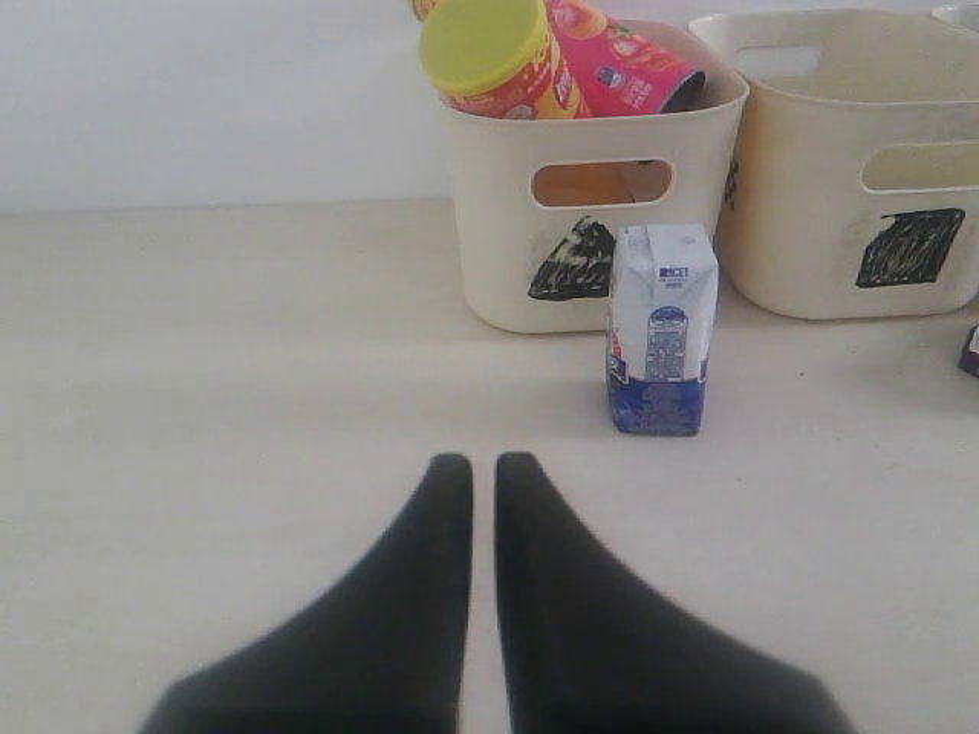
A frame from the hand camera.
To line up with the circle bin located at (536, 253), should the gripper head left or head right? right
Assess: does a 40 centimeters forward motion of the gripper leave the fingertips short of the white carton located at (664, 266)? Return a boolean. false
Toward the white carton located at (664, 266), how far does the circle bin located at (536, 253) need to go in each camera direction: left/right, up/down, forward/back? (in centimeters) right by 5.2 centimeters, then down by 1.7 centimeters, then back by 9.9 centimeters
